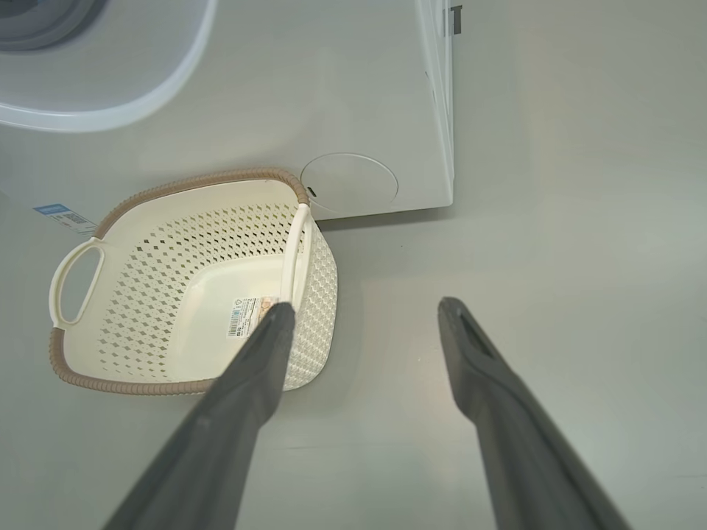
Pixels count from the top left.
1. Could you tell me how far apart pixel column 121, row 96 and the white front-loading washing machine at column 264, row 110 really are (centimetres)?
They're about 14.7 centimeters apart.
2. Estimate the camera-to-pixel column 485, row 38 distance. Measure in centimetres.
Depth: 55.5 centimeters.
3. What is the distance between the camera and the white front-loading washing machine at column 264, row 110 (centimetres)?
31.7 centimeters, roughly.
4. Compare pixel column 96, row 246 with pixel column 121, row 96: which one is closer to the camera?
Looks like pixel column 121, row 96.
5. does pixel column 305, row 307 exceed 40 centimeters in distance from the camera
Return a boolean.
False
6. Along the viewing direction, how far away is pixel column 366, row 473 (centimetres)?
The camera is 34.9 centimeters from pixel column 366, row 473.
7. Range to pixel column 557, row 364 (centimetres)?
33.3 centimeters from the camera.
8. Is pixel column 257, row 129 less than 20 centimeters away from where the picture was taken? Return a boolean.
False
